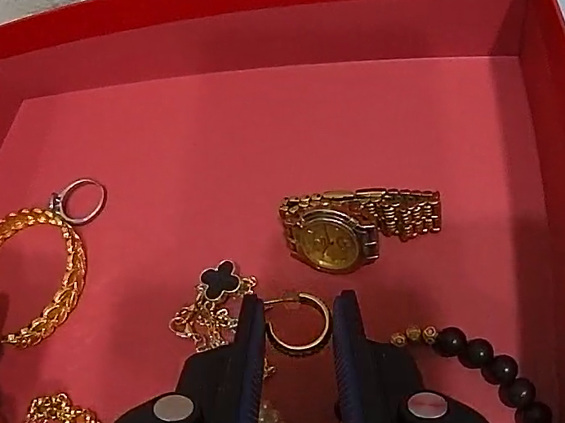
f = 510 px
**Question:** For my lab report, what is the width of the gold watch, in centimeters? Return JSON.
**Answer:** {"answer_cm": 2.2}

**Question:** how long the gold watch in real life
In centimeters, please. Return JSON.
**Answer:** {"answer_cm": 4.6}

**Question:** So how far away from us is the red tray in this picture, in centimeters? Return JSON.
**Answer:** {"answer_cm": 19.6}

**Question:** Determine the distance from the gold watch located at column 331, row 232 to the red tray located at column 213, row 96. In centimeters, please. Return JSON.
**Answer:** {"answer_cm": 8.4}

